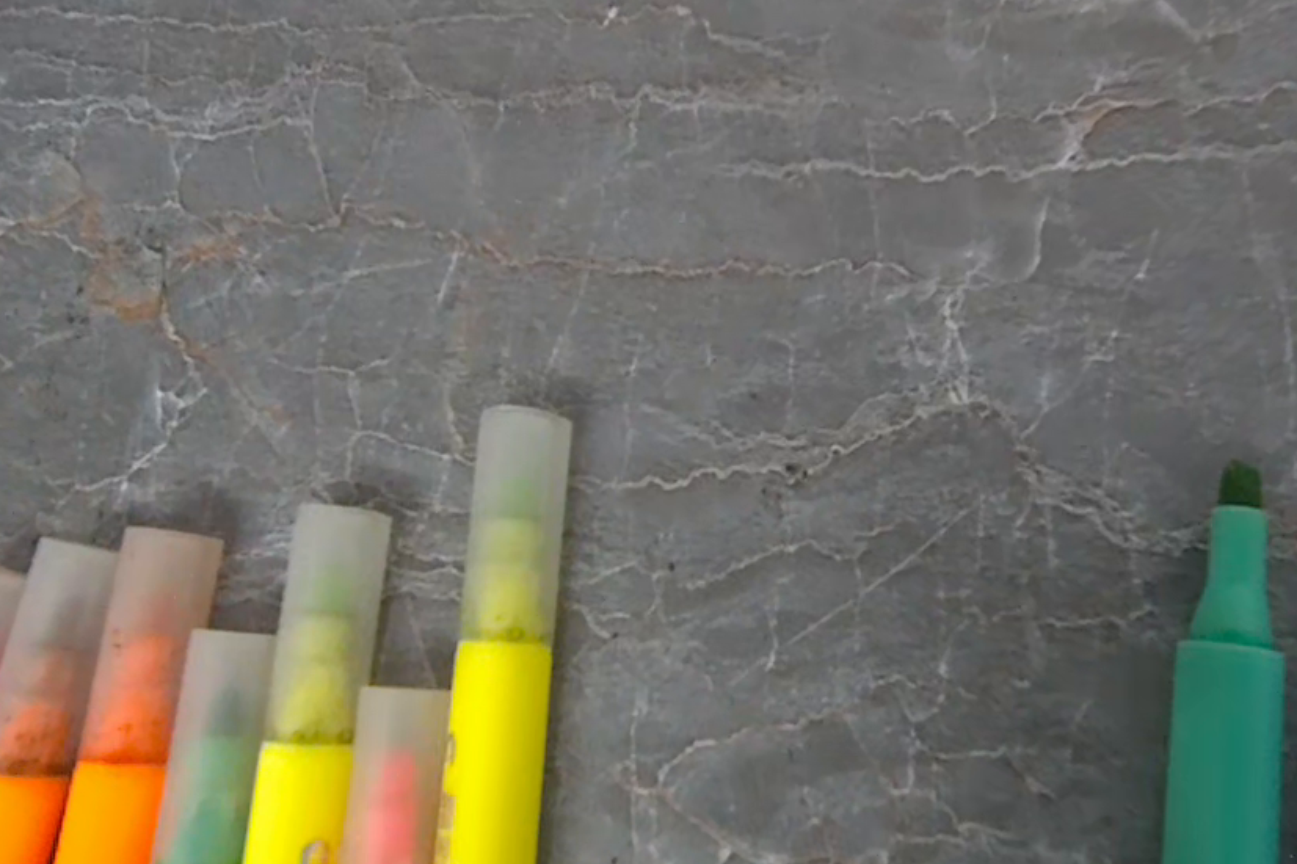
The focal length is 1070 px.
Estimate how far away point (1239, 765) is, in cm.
14.8
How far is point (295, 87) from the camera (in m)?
0.207
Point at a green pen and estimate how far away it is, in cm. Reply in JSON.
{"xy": [1228, 676], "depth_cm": 15.1}
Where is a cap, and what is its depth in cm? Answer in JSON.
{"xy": [527, 441], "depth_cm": 17.5}
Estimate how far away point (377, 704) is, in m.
0.167
